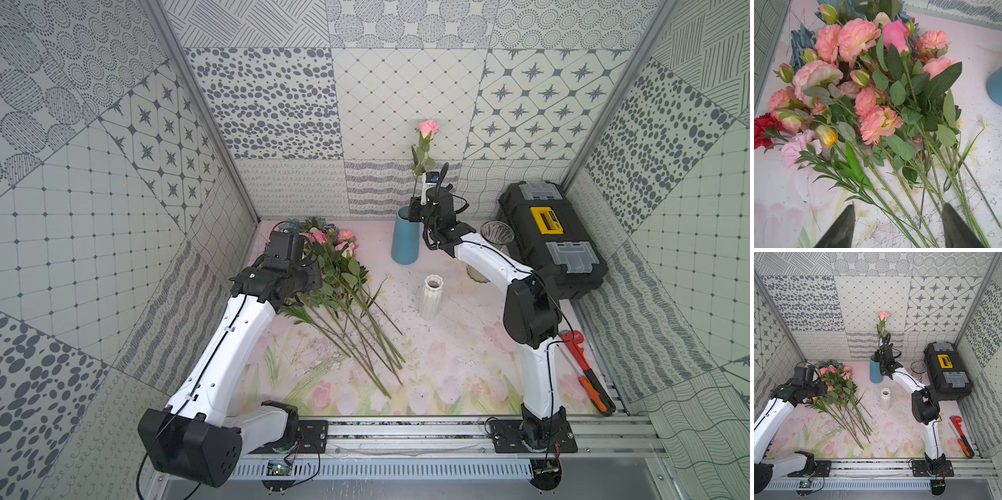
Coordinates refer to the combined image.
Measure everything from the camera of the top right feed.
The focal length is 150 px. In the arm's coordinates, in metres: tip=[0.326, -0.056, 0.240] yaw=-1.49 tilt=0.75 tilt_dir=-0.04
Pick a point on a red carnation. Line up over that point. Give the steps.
Red carnation: pixel (756, 133)
Spot straight below the gripper: (886, 185)
Error right in the image ≈ -0.229 m
Error up in the image ≈ 0.084 m
Image right, in the arm's axes = (cos(yaw), sin(yaw)) = (cos(-1.49), sin(-1.49)) = (0.081, -0.997)
Image up, in the arm's axes = (-sin(yaw), cos(yaw)) = (0.997, 0.081)
Move = error right × image right + error up × image up = -0.229 × (0.081, -0.997) + 0.084 × (0.997, 0.081) = (0.065, 0.235) m
Goal = tip + move = (0.326, -0.056) + (0.065, 0.235) = (0.391, 0.179) m
Length of the move = √(0.065² + 0.235²) = 0.244 m
Already lined up (within 0.02 m)? 0.244 ≥ 0.02, so no
